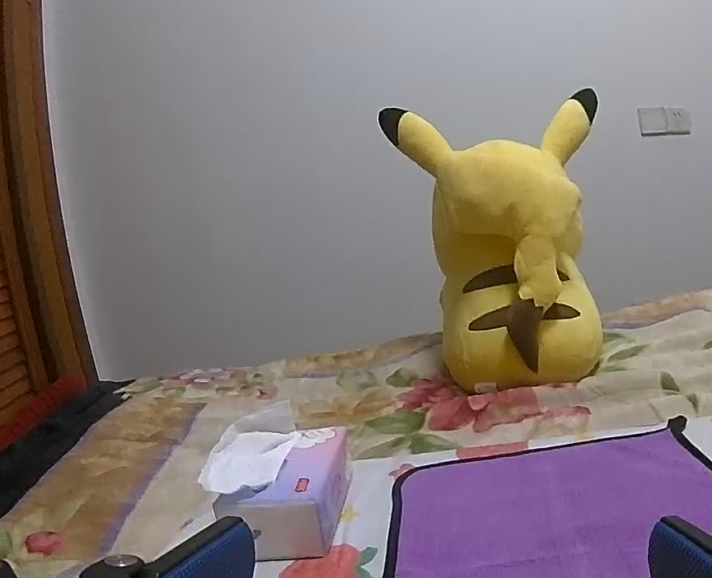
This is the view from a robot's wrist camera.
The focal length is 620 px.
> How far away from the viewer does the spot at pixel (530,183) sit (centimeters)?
79.0 centimeters.
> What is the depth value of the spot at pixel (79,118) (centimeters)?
191.7 centimeters.
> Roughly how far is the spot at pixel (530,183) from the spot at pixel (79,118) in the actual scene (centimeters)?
170.5 centimeters.
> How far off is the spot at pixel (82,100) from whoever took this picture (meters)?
1.906 meters.
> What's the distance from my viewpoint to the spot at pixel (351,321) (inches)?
75.6 inches.
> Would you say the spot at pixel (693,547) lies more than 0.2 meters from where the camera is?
No.
